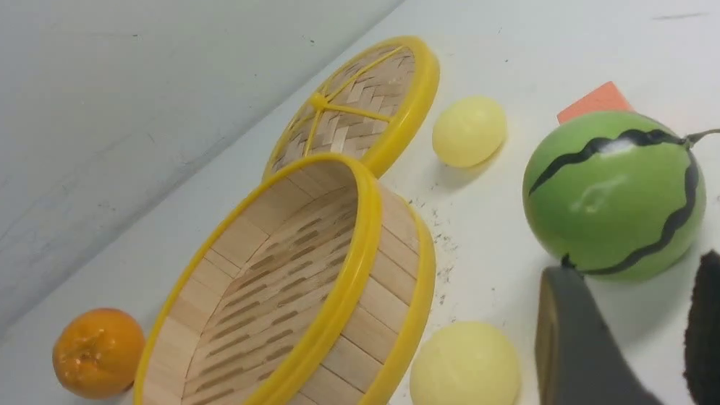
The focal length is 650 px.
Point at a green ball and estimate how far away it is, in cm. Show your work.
Pixel: (615, 196)
Opposite edges: (614, 111), (614, 278)
Apparent size = 278 - 111 = 167 px
Physical size ≈ 7.1 cm
Depth = focal length * physical size / apparent size = 650 * 7.1 / 167 = 27.6 cm
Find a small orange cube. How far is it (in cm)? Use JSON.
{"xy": [606, 98], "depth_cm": 34.8}
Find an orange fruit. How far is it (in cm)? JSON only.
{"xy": [98, 349], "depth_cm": 58.5}
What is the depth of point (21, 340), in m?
0.98
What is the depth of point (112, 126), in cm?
86.1
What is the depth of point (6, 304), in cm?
99.5
